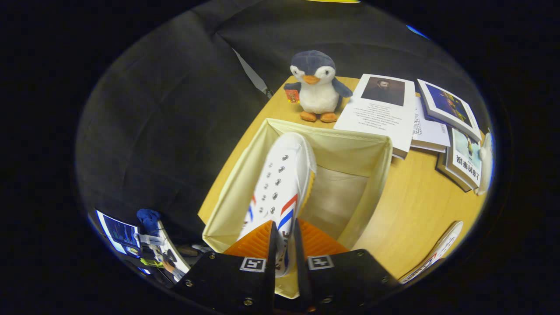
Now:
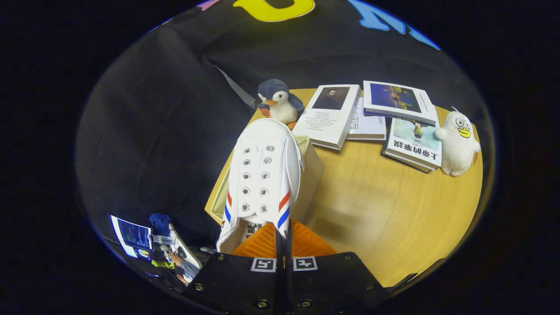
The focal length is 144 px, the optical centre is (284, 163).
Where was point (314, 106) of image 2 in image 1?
[363, 95]
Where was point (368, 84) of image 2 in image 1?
[424, 84]
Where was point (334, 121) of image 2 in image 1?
[398, 119]
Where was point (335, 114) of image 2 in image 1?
[397, 111]
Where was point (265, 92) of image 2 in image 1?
[305, 65]
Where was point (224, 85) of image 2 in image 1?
[236, 66]
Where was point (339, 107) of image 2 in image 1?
[401, 103]
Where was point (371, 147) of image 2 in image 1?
[427, 159]
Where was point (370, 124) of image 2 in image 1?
[433, 130]
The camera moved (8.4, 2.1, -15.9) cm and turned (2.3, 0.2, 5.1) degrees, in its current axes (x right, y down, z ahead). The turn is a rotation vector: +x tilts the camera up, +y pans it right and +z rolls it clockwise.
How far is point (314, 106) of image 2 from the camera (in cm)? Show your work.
Same point in image 1: (363, 95)
Lens distortion: too large to triangulate
Depth by eye ~ 46.8 cm
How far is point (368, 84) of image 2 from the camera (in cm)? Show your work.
Same point in image 1: (424, 84)
Lens distortion: too large to triangulate
Depth by eye ~ 36.0 cm
